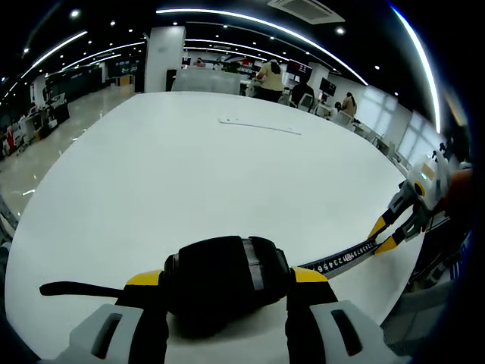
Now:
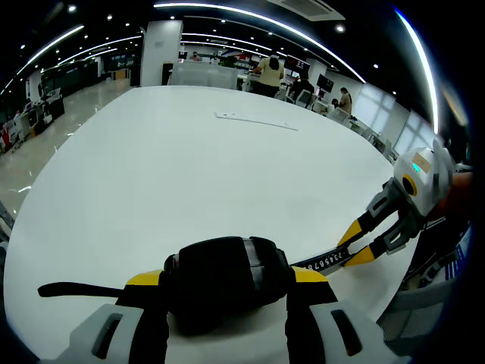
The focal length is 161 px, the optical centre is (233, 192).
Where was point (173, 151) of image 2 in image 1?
[177, 155]
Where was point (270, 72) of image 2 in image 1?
[272, 77]
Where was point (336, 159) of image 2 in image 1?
[341, 162]
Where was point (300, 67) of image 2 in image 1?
[302, 71]
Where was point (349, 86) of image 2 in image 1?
[352, 89]
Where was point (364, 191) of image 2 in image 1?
[368, 194]
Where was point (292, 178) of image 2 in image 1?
[296, 182]
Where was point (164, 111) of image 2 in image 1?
[168, 117]
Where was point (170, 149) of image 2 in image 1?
[174, 154]
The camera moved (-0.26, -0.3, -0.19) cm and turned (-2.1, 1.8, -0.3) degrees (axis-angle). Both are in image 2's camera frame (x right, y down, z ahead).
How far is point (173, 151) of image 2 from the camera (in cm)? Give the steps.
In image 1: (177, 155)
Lens distortion: small
With the camera's turn undone = (177, 155) rotated by (2.1, -1.8, 0.3) degrees = (171, 148)
Disparity in y = 148 - 151 = -3 px, too small to triangulate
Depth by eye ≈ 27.4 cm
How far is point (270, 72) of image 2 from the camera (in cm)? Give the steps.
In image 1: (272, 77)
Lens distortion: too large to triangulate
Depth by eye ≈ 235.9 cm
